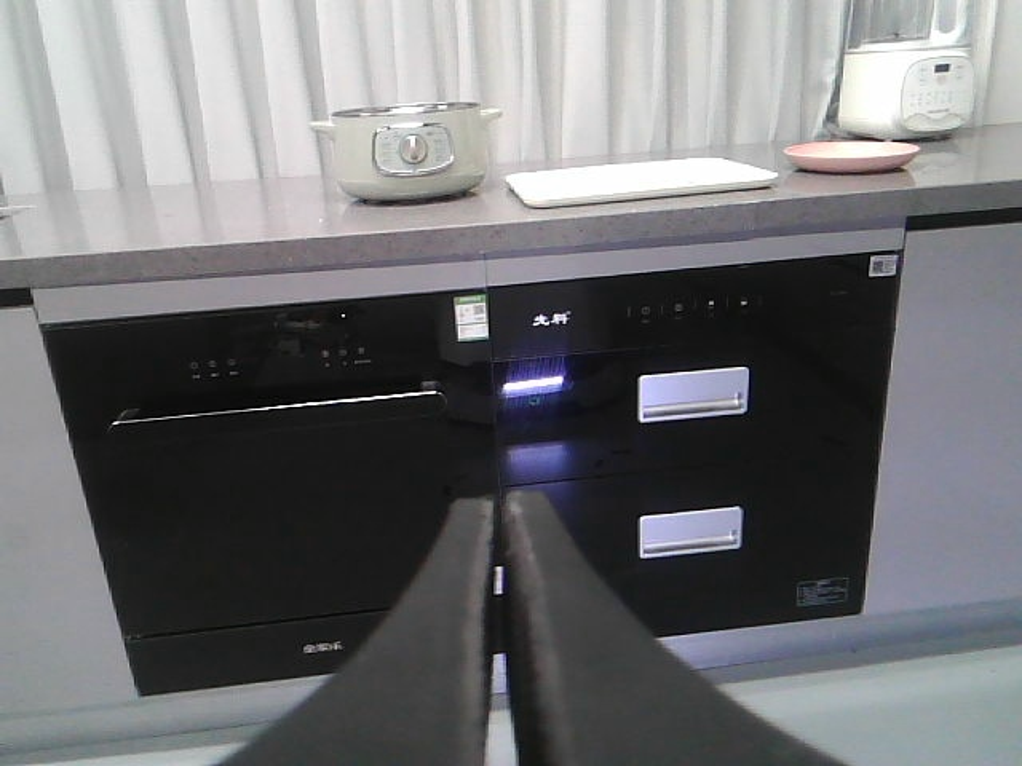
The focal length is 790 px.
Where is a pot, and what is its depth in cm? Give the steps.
Pixel: (406, 150)
Edges: (335, 157), (486, 146)
Apparent size = √((486 − 335)² + (157 − 146)²) = 151 px
Actual size ≈ 23.4 cm
Depth = focal length × actual size / apparent size = 790 × 23.4 / 151 = 122.4 cm
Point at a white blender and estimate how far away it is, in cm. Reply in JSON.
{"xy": [906, 67], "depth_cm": 147.0}
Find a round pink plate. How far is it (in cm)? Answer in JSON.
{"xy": [821, 155], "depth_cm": 128.3}
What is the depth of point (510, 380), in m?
1.126
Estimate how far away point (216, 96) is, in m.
1.556
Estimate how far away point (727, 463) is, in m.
1.222
